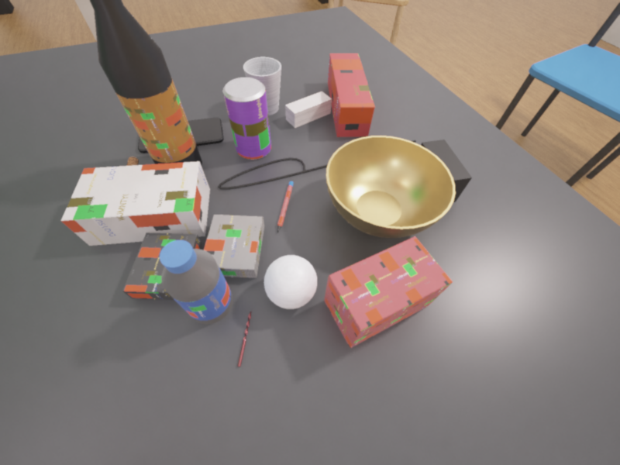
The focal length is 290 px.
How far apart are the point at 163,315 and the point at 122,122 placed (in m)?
0.439

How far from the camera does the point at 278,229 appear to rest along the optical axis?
446 mm

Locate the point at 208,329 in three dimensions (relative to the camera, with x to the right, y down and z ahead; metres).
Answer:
(-0.127, 0.122, 0.364)

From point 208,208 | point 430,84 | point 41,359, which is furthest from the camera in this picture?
point 430,84

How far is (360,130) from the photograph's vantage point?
1.876 feet

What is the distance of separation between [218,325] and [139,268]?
0.424ft

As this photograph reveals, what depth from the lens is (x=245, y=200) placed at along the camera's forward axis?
484 mm

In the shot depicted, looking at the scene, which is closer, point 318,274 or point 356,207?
point 318,274

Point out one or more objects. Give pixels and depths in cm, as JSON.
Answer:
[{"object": "box", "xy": [235, 244], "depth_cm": 40.5}, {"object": "block", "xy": [308, 109], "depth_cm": 58.0}, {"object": "can", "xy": [248, 117], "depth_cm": 46.2}]

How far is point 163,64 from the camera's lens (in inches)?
15.02

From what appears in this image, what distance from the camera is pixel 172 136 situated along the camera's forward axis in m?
0.439

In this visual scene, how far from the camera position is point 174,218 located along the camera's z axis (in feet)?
1.304

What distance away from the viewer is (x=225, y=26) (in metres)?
0.852

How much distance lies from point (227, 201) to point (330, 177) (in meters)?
0.175

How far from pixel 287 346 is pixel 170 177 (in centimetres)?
29.1

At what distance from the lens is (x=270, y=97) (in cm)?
58.0

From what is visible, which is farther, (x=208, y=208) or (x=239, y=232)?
(x=208, y=208)

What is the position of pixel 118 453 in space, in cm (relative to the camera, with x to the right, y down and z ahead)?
(-19.3, 22.4, 29.3)
